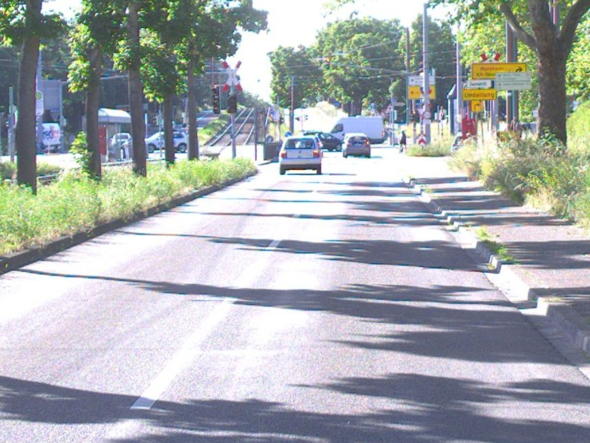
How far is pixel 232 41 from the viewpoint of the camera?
3029 inches

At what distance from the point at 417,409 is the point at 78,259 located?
1518 cm

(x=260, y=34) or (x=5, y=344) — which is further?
(x=260, y=34)

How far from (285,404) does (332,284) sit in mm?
10537

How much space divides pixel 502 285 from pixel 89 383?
983cm

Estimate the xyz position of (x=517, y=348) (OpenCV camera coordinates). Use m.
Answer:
(1.55, 0.88, 16.26)

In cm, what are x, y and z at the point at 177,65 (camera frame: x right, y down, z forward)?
(-343, -453, 6827)

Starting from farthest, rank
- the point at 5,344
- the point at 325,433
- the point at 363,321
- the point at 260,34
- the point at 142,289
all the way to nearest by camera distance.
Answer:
the point at 260,34, the point at 142,289, the point at 363,321, the point at 5,344, the point at 325,433

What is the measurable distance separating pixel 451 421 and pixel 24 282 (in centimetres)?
1219

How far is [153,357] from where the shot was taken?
15.6 metres

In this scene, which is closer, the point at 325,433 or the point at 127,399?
the point at 325,433

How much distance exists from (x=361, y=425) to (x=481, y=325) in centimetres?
634

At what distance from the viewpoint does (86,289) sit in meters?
22.4

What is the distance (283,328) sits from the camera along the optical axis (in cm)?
1808

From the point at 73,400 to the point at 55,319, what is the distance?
5.49 metres

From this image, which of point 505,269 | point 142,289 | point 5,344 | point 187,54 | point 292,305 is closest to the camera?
point 5,344

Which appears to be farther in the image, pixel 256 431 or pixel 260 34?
pixel 260 34

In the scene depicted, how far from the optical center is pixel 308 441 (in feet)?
37.5

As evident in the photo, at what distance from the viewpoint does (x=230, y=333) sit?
17.4 metres

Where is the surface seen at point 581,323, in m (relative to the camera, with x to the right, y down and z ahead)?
(2.21, 0.78, 18.01)

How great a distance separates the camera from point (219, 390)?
13741 mm

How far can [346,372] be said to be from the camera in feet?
47.8

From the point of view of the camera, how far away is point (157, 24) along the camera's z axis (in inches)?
2296
